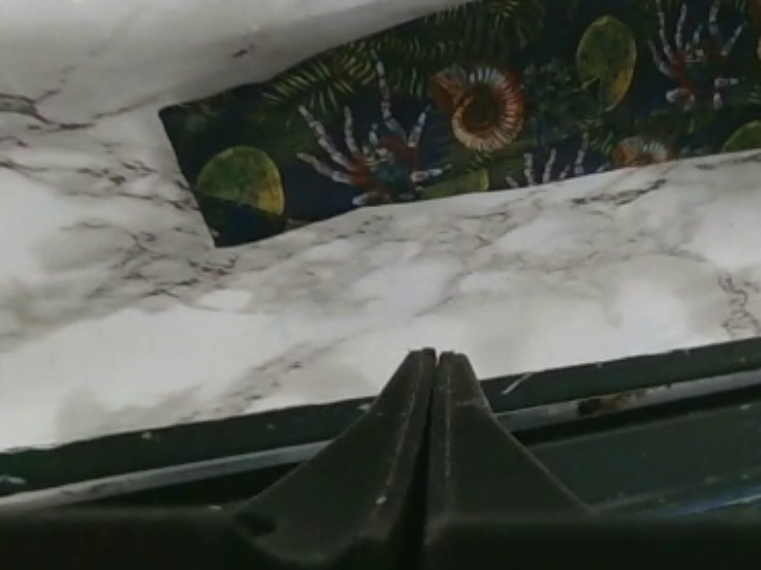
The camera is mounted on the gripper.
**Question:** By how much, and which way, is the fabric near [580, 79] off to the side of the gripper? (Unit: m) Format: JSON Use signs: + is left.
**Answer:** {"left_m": -0.033}

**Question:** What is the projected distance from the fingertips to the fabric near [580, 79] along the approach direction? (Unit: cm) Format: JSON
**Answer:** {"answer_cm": 8.0}

